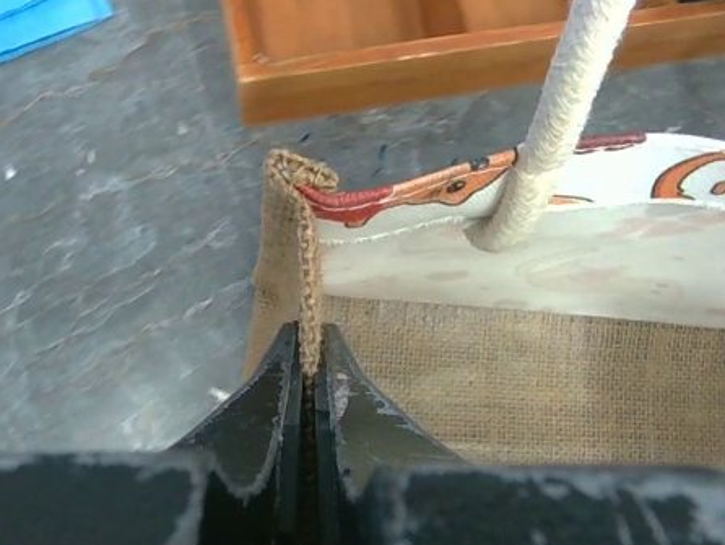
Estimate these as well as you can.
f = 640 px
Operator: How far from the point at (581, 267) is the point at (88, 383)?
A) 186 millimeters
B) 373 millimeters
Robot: A) 186 millimeters
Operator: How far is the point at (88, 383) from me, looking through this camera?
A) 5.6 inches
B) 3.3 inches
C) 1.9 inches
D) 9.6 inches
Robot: D) 9.6 inches
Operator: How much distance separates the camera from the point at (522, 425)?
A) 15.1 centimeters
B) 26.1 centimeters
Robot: B) 26.1 centimeters
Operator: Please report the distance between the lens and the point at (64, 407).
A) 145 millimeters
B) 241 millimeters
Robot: B) 241 millimeters
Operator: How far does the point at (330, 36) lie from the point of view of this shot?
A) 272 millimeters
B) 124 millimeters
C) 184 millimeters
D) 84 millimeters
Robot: A) 272 millimeters
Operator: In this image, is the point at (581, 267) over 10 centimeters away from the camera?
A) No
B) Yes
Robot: B) Yes
